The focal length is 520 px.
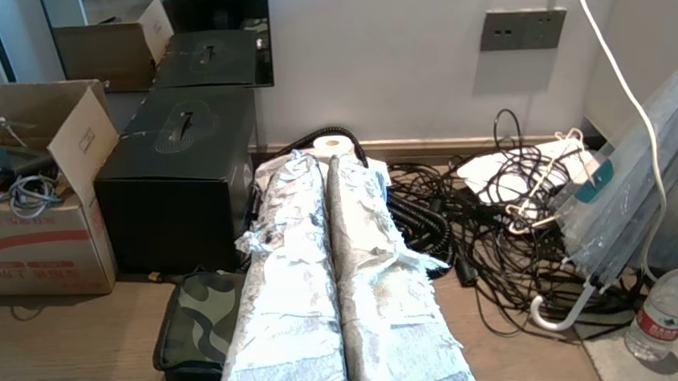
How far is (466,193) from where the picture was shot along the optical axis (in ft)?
4.08

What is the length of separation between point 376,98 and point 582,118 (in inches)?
20.37

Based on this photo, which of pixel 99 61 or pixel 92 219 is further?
pixel 99 61

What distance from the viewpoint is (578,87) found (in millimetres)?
1314

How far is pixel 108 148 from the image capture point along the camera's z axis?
100.1 centimetres

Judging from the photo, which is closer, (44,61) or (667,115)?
(667,115)

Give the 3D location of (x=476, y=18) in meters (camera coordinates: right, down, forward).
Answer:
(0.297, -0.379, 1.194)

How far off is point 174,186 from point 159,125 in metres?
0.21

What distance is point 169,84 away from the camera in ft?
3.99

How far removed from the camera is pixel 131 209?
0.94 meters

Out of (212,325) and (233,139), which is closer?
(212,325)

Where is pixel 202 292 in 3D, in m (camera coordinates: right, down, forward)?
(-0.216, 0.161, 0.791)

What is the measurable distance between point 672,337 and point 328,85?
2.728 ft

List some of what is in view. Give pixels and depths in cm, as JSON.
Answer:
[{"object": "camouflage bag", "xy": [196, 316], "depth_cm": 75.1}]

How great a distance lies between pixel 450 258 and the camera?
109.6cm

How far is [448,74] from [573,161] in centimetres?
35.3

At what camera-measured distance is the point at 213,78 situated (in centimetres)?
125.2

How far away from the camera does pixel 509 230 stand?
1151 mm
